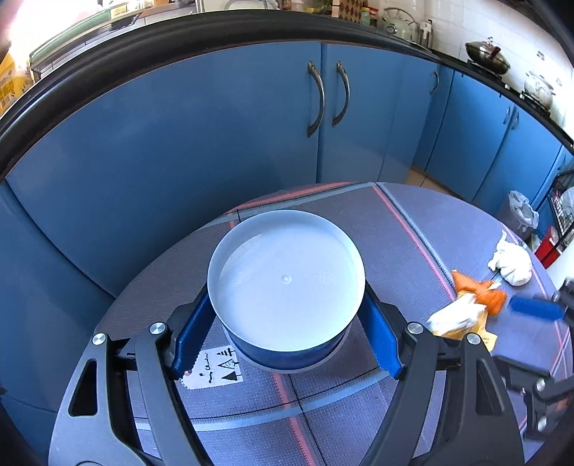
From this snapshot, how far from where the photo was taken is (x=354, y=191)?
8.47 inches

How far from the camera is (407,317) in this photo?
0.443 feet

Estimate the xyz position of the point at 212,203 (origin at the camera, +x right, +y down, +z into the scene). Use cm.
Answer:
(-8.5, -3.1, 24.2)

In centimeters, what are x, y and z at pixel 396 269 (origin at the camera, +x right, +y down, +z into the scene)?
(8.9, 3.0, 16.0)

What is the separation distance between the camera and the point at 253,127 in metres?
0.225

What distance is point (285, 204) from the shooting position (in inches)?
8.11

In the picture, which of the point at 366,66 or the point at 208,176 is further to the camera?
the point at 366,66

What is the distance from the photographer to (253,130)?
22.7 cm

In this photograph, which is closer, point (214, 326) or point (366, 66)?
point (214, 326)

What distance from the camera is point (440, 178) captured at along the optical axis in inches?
44.16

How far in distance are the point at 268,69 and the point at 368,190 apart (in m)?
0.169

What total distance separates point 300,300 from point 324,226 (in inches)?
1.54

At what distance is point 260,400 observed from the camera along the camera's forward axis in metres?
0.105

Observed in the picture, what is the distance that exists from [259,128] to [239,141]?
0.100 feet

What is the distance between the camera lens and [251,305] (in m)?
0.086

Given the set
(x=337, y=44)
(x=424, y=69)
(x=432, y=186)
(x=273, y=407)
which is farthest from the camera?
(x=432, y=186)

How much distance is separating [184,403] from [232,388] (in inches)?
1.46

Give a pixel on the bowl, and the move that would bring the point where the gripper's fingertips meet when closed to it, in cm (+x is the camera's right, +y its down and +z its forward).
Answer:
(287,283), offset (0.1, -1.2, -3.8)
